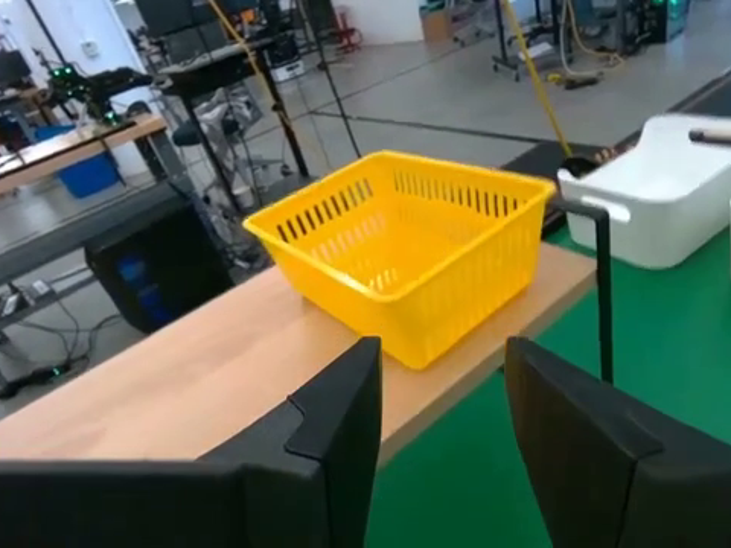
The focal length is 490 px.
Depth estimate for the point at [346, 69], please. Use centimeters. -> I'd say 581.5 cm.
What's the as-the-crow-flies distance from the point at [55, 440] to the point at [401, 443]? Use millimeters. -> That's roughly 195 mm.
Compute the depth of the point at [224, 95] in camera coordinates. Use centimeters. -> It's 322.9 cm away.
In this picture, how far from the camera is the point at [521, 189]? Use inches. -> Roughly 9.9 in from the viewpoint.
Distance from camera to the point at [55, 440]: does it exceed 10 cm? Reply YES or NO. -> YES
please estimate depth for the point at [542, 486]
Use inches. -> The point at [542, 486] sits about 3.2 in away.
